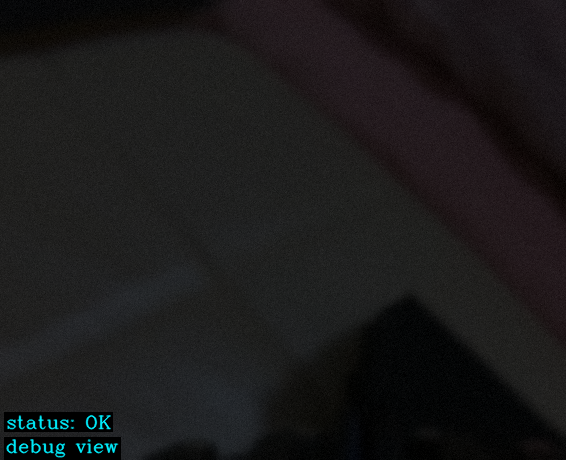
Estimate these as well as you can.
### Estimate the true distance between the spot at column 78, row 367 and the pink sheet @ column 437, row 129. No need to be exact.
I'd say 32 centimetres.

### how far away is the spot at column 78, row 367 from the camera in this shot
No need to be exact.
It's about 20 centimetres away.

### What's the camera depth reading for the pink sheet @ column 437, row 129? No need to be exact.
It's roughly 39 centimetres from the lens.

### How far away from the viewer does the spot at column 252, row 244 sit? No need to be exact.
Depth: 28 centimetres.

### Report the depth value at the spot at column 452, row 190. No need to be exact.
Close to 36 centimetres.

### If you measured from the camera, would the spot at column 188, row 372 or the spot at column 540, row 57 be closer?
The spot at column 188, row 372 is closer to the camera.

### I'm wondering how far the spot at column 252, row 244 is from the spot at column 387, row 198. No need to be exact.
approx 12 centimetres

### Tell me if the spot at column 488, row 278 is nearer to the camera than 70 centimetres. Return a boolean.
True

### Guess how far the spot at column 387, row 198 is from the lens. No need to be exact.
About 35 centimetres from the camera.

